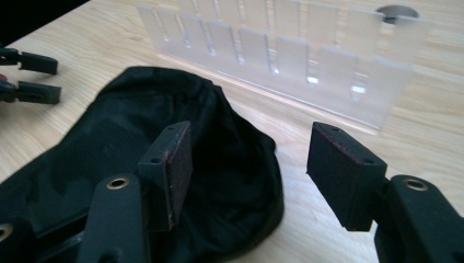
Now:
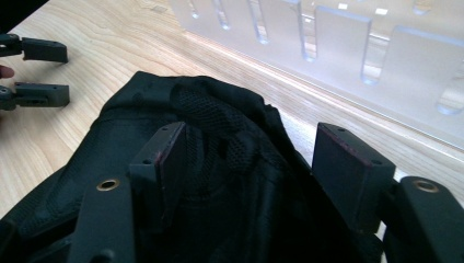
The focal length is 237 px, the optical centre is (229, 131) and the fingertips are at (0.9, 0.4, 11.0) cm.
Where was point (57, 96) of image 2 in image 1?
[51, 95]
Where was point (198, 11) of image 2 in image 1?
[169, 37]
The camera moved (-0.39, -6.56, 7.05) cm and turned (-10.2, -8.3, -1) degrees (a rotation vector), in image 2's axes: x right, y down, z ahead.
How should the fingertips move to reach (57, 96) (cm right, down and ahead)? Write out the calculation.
Match in image 1: (51, 95)
Lens distortion: small
With the camera's turn undone = (51, 95) rotated by (10.2, 8.3, 1) degrees = (95, 53)
Parallax in y = 53 - 96 = -43 px
Pixels from centre = 53 - 131 = -78 px
Depth = (focal length * move down - pixels from centre * move ahead) / parallax = (237 * (-6.56) - (-78) * 7.05) / (-43) = (-1554.72 - (-549.9)) / (-43) = -1004.82 / (-43) = 23.4 cm
Right of the camera ~ -17.2 cm
Down from the camera ~ -3.5 cm
From the fingertips = (right, down, depth) - fingertips = (-17.2, -3.5, 23.4) - (0.9, 0.4, 11.0) = (-18.1, -3.9, 12.4) cm
If I closed now, would that point be between the fingertips? no
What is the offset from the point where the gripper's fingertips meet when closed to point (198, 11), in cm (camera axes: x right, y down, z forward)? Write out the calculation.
Match in image 1: (169, 37)
Lens distortion: small
With the camera's turn undone = (169, 37) rotated by (10.2, 8.3, 1) degrees = (203, -14)
Parallax in y = -14 - 11 = -25 px
Pixels from centre = -14 - 131 = -145 px
Depth = (focal length * move down - pixels from centre * move ahead) / parallax = (237 * (-6.56) - (-145) * 7.05) / (-25) = (-1554.72 - (-1022.25)) / (-25) = -532.47 / (-25) = 21.3 cm
Right of the camera = (x - centre x) * depth / focal length = (198 - 229) * 21.3 / 237 = -2.8 cm
Down from the camera = (y - centre y) * depth / focal length = (11 - 131) * 21.3 / 237 = -10.8 cm
From the fingertips = (right, down, depth) - fingertips = (-2.8, -10.8, 21.3) - (0.9, 0.4, 11.0) = (-3.7, -11.2, 10.3) cm
If I closed now, would that point be between the fingertips? no
